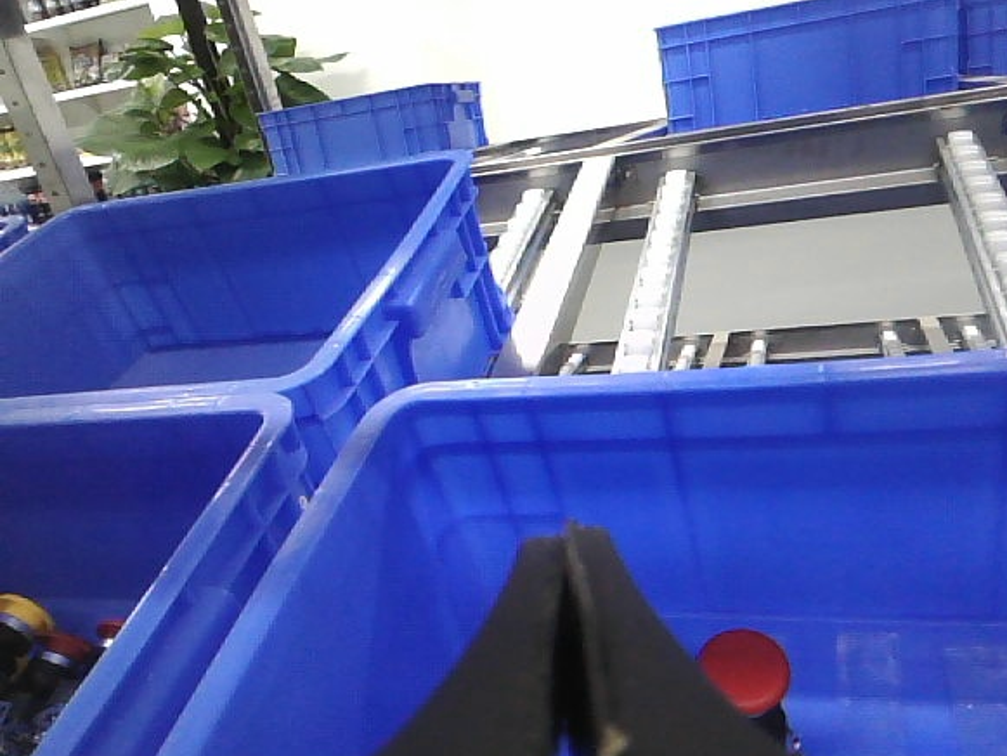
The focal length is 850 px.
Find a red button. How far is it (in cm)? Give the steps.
Position in the image: (746, 663)
Endpoints: (718, 634), (781, 701)
Size in the image = sqrt((781 - 718)^2 + (701 - 634)^2) = 92 px
True size: about 3.7 cm
Depth = focal length * true size / size in the image = 850 * 3.7 / 92 = 34.2 cm
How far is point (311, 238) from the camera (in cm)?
77.5
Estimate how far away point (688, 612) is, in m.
0.47
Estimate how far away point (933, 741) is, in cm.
38.9
